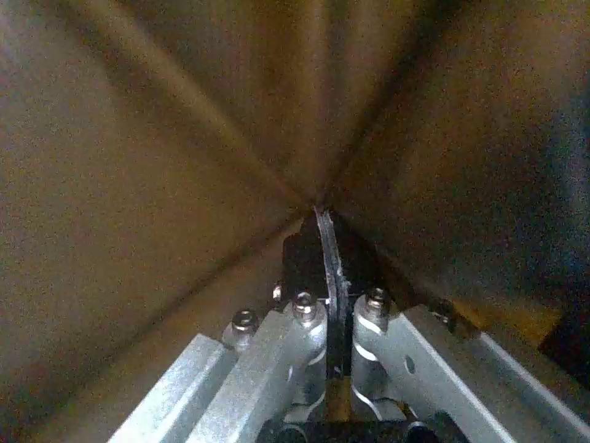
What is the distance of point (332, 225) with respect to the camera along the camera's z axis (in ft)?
0.428
